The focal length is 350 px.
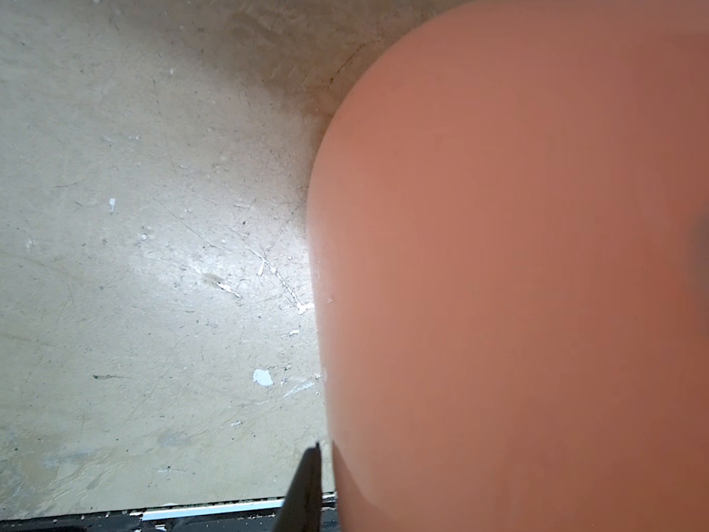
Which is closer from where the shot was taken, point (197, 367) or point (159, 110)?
point (159, 110)

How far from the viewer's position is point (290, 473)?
29.2cm

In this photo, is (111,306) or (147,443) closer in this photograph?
(111,306)

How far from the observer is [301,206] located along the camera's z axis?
0.20m

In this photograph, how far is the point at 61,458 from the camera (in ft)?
0.70

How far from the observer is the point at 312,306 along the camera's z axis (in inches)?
9.00

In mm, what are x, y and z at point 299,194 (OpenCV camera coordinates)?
(-31, -38, 194)

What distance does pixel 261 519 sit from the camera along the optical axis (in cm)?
30.3

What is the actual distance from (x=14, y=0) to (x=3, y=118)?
0.04m

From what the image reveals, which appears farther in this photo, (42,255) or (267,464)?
(267,464)

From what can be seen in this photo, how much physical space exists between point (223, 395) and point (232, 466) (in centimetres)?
7.2

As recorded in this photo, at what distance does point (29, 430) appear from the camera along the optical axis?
19.9 cm

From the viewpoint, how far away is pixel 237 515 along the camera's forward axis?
0.957 ft

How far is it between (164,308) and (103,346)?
0.04 meters

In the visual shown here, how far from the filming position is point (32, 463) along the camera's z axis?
0.685ft

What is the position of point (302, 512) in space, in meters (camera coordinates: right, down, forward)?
(-0.011, 0.046, 0.068)

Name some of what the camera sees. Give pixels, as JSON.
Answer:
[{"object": "bucket", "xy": [548, 289]}]

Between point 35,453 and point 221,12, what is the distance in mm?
261
